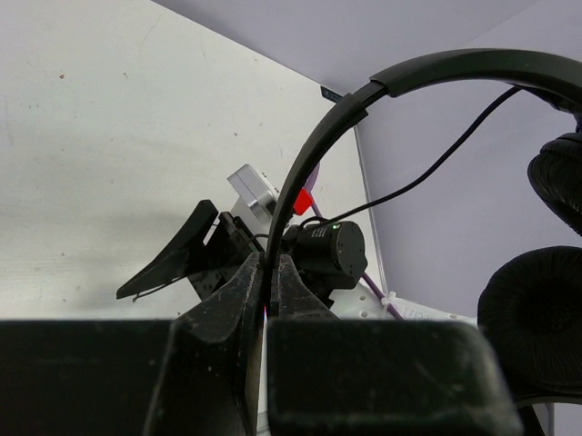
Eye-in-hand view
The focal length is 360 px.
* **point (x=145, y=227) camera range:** 20.1 in
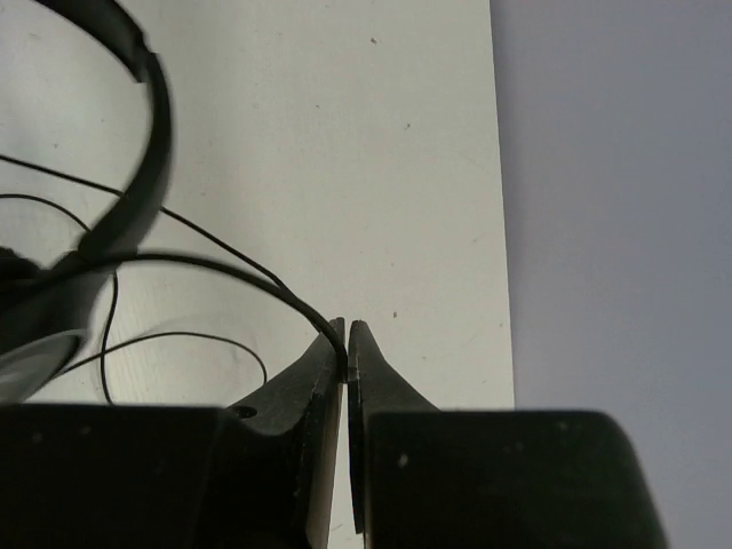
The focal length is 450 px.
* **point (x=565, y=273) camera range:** 22.4 in
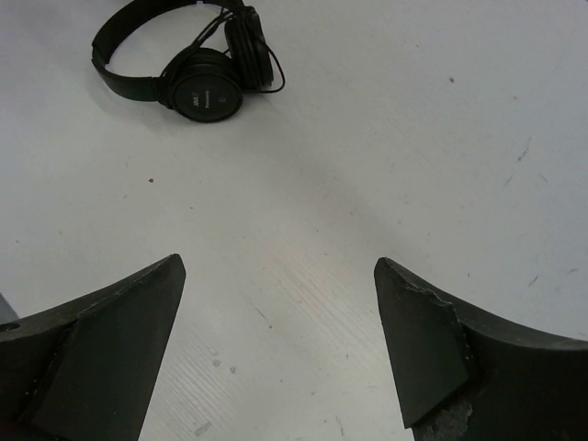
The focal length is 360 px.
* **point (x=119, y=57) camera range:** 14.9 in
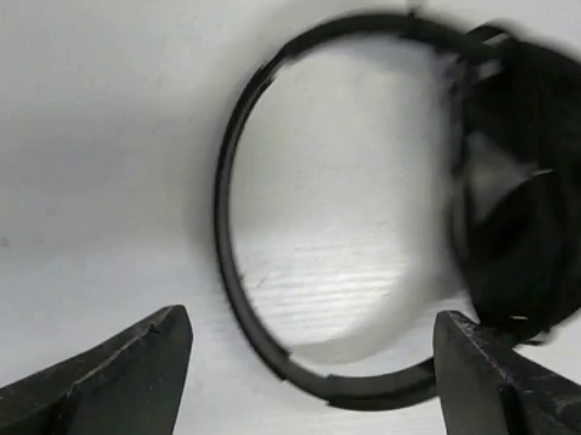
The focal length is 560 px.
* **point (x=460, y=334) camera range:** 4.7 in
